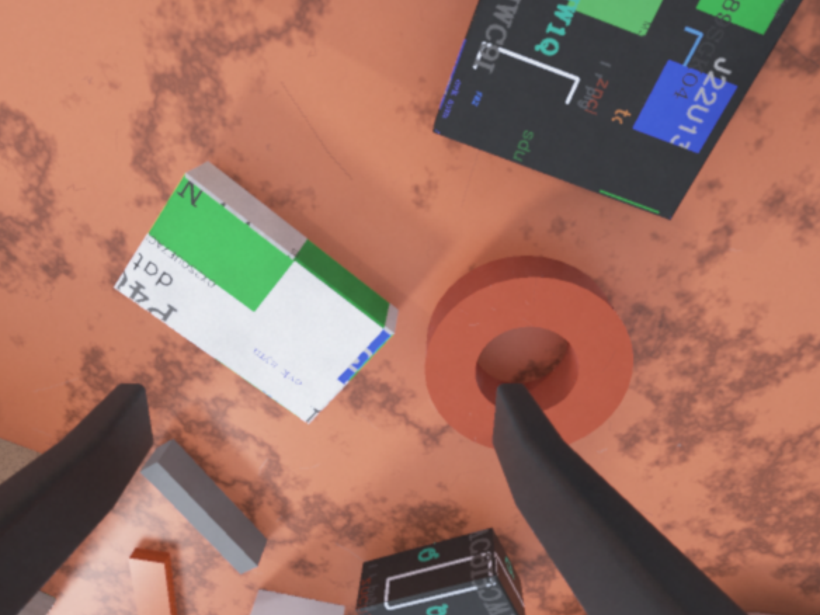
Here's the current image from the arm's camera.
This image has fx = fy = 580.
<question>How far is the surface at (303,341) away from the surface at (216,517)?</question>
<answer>9.8 centimeters.</answer>
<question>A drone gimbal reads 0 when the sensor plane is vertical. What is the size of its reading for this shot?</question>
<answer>65°.</answer>
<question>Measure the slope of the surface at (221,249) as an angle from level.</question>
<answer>0°.</answer>
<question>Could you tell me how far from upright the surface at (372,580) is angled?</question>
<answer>0°.</answer>
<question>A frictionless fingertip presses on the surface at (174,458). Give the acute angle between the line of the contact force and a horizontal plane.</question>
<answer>0°.</answer>
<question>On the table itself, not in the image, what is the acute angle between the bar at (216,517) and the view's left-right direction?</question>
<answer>58°.</answer>
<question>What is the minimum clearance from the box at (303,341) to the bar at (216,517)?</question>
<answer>5.9 centimeters.</answer>
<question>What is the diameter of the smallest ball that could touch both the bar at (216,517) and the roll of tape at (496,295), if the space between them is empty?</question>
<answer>10.7 centimeters.</answer>
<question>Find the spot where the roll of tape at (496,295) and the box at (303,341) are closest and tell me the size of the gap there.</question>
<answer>1.1 centimeters.</answer>
